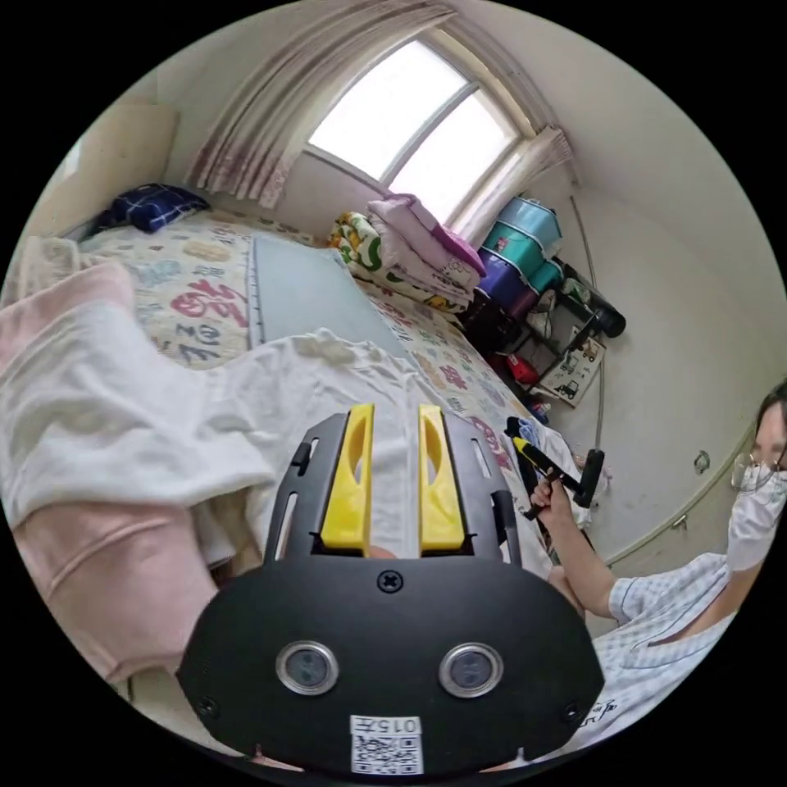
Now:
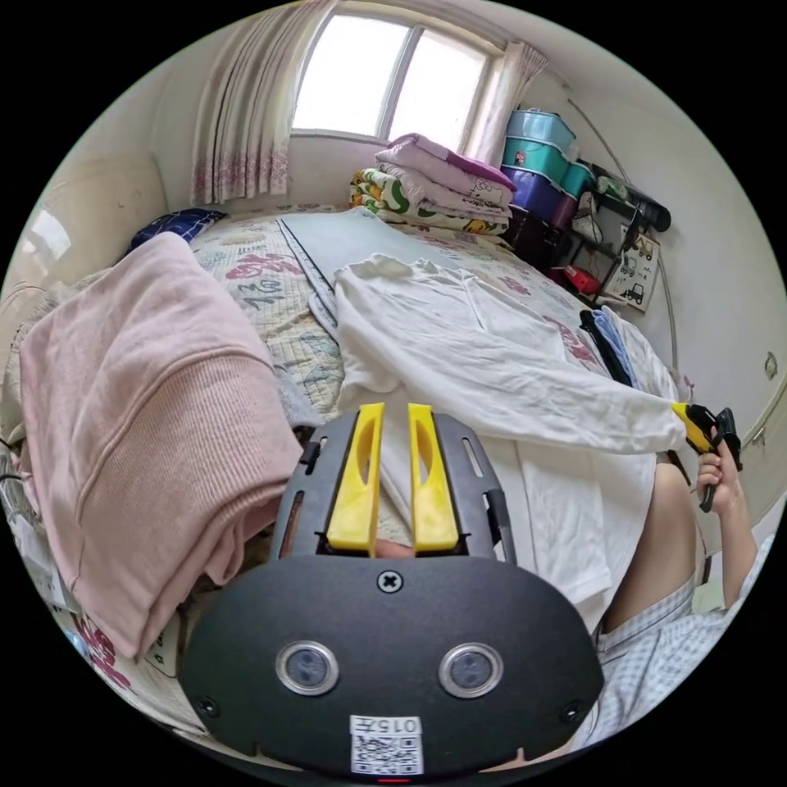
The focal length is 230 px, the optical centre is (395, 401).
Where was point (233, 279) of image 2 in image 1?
[175, 312]
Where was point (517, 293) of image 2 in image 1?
[454, 386]
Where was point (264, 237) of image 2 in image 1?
[228, 257]
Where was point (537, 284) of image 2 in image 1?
[476, 375]
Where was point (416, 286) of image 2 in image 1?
[354, 377]
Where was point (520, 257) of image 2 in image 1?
[469, 338]
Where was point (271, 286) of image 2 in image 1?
[210, 336]
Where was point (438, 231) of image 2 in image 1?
[399, 298]
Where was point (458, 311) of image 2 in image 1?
[387, 416]
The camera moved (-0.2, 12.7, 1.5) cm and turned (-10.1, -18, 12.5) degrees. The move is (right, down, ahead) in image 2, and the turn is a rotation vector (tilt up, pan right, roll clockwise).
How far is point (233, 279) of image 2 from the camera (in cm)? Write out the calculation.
Same point in image 1: (175, 312)
Lens distortion: too large to triangulate
Depth by eye ≈ 43.1 cm
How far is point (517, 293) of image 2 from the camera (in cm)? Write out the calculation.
Same point in image 1: (454, 386)
Lens distortion: too large to triangulate
Depth by eye ≈ 74.6 cm
